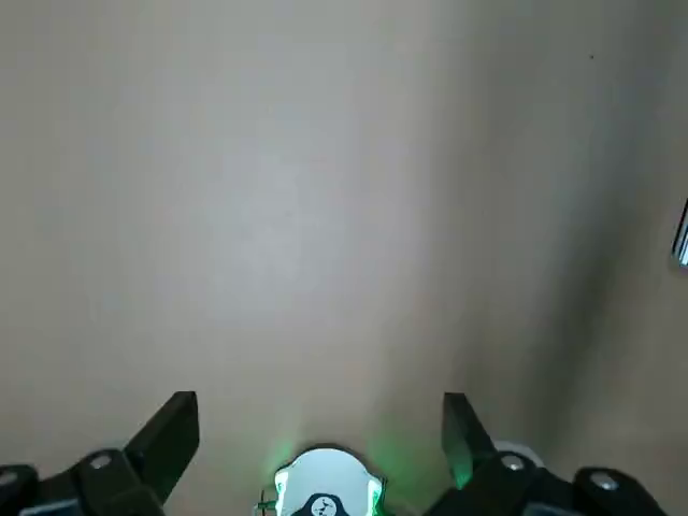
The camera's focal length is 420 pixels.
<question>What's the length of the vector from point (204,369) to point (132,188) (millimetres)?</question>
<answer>305</answer>
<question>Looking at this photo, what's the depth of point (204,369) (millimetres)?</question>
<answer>687</answer>
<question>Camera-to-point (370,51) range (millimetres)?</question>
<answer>528</answer>
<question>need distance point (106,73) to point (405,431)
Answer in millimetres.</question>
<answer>700</answer>
